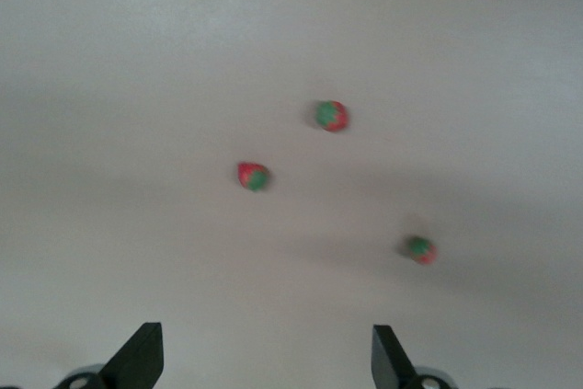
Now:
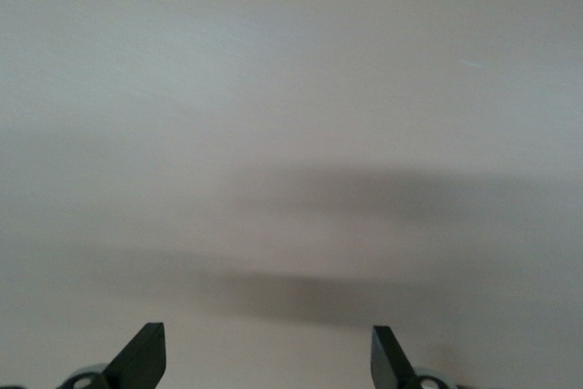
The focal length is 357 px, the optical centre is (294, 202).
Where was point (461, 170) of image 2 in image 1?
[246, 16]
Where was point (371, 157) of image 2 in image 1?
[190, 1]
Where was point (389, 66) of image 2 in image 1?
out of view
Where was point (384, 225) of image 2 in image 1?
[200, 50]
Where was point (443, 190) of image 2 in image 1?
[236, 29]
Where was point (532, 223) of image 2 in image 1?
[291, 57]
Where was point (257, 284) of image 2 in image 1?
[123, 85]
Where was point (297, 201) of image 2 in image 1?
[146, 28]
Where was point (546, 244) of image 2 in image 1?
[300, 72]
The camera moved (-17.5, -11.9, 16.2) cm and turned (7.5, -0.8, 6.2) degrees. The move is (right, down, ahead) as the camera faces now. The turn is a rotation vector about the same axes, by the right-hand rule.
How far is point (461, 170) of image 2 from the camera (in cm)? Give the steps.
Same point in image 1: (246, 16)
Lens distortion: small
With the camera's turn undone = (246, 16) rotated by (-7.5, 0.8, -6.2) degrees = (237, 78)
Parallax in x = 237 - 461 = -224 px
Pixels from centre = 237 - 294 = -57 px
Depth = (focal length · move right - pixels from centre · move ahead) / parallax = (357 · (-17.5) - (-57) · 16.2) / (-224) = (-6247.5 - (-923.4)) / (-224) = -5324.1 / (-224) = 23.8 cm
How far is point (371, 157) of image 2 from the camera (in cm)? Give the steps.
Same point in image 1: (190, 1)
Lens distortion: small
With the camera's turn undone = (190, 1) rotated by (-7.5, 0.8, -6.2) degrees = (184, 70)
Parallax in x = 184 - 371 = -187 px
Pixels from centre = 184 - 294 = -110 px
Depth = (focal length · move right - pixels from centre · move ahead) / parallax = (357 · (-17.5) - (-110) · 16.2) / (-187) = (-6247.5 - (-1782)) / (-187) = -4465.5 / (-187) = 23.9 cm
